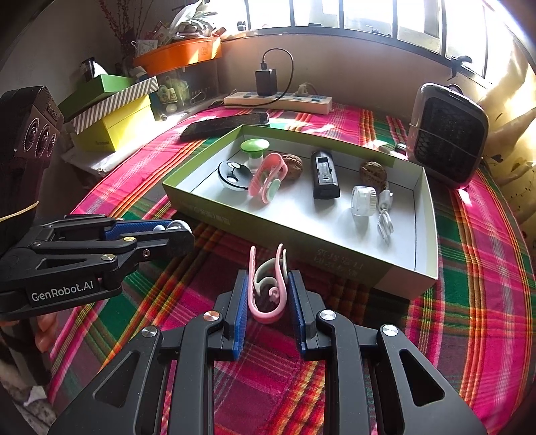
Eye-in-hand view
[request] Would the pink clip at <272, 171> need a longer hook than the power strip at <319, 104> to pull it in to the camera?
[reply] no
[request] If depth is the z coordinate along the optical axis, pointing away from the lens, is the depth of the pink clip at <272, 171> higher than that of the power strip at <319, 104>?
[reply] no
